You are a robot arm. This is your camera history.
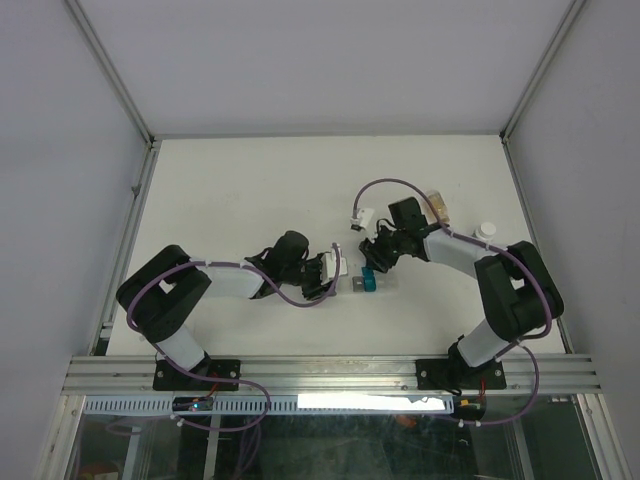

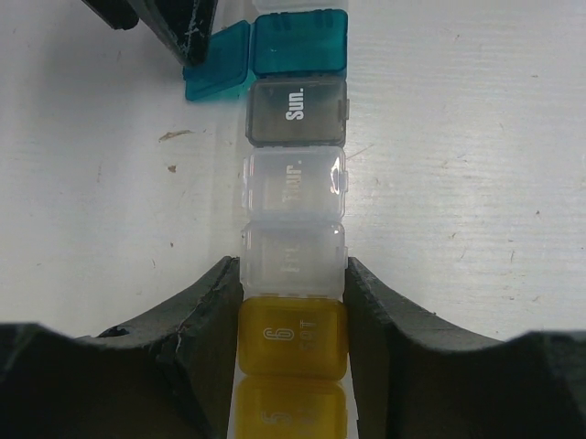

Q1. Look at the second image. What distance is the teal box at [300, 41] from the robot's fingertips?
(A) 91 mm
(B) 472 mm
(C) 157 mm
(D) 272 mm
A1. A

